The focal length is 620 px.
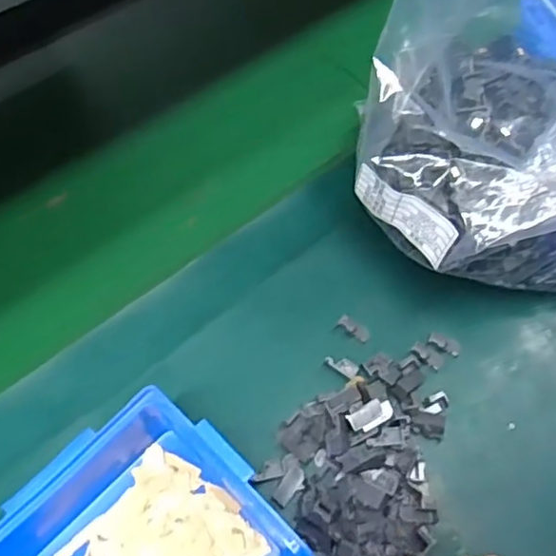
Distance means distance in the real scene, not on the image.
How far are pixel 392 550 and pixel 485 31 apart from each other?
0.342 m

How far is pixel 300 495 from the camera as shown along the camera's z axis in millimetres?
371

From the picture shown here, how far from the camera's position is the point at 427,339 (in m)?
0.408

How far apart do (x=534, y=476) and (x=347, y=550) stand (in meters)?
0.123

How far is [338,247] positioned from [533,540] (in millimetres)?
215

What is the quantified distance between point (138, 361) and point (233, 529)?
118 millimetres

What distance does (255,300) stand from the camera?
1.383ft

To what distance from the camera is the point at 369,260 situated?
0.439m

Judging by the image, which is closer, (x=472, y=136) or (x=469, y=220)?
(x=469, y=220)

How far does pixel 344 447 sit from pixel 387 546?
0.184 feet

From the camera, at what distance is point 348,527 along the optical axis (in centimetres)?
36.0

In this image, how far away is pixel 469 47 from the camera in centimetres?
41.3

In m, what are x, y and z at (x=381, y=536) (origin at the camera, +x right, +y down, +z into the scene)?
(0.059, 0.141, 0.360)

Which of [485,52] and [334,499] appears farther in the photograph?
[485,52]

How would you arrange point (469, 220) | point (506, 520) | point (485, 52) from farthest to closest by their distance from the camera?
point (485, 52), point (506, 520), point (469, 220)

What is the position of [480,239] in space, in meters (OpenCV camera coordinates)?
(0.112, -0.022, 0.334)

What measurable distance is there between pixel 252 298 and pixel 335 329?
0.192ft

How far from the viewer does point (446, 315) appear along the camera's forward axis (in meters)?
0.417

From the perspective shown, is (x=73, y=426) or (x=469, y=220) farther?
(x=73, y=426)

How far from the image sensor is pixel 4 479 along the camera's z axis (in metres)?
0.393

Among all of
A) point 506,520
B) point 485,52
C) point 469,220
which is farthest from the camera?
point 485,52

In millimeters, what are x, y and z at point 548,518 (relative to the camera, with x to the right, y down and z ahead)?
(160, 140, 371)

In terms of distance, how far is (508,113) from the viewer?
36.7cm
